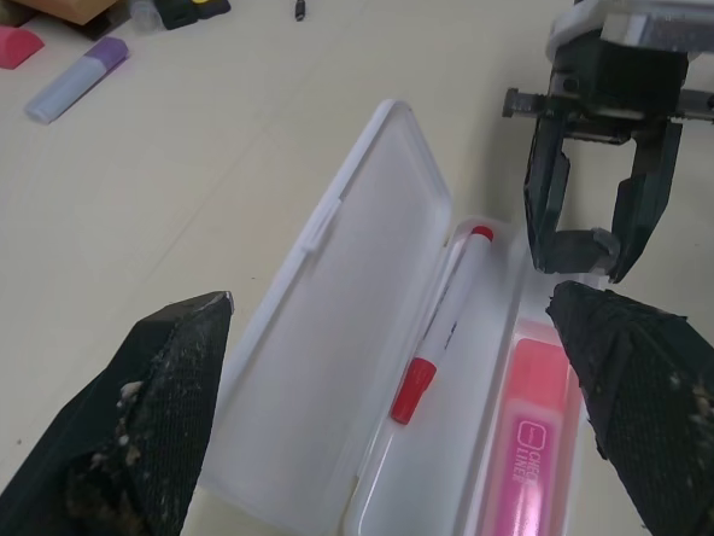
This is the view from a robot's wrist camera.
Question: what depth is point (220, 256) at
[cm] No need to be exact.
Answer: 31cm

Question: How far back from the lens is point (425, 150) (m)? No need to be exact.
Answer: 0.25m

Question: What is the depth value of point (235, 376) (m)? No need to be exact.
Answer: 0.16m

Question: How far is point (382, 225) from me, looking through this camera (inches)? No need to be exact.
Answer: 9in

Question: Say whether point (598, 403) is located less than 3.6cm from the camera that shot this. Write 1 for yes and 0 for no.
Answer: 0

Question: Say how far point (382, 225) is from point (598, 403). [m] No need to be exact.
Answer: 0.16m

